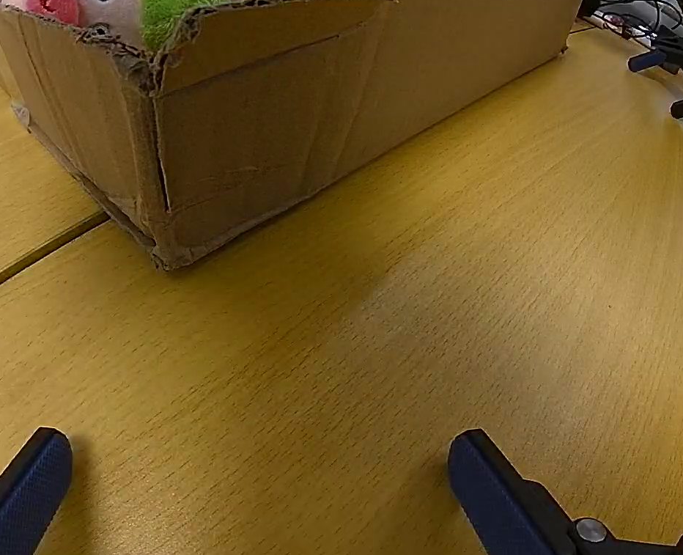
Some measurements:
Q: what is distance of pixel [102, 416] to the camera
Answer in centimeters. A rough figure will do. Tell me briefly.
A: The distance between the lens and pixel [102, 416] is 11 centimeters.
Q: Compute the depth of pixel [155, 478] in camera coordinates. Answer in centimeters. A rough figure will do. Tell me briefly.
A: The photo places pixel [155, 478] at a depth of 10 centimeters.
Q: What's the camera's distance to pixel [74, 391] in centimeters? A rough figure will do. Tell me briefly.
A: Pixel [74, 391] has a depth from the camera of 12 centimeters.
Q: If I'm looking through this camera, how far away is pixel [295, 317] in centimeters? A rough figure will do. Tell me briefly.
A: Pixel [295, 317] has a depth from the camera of 15 centimeters.
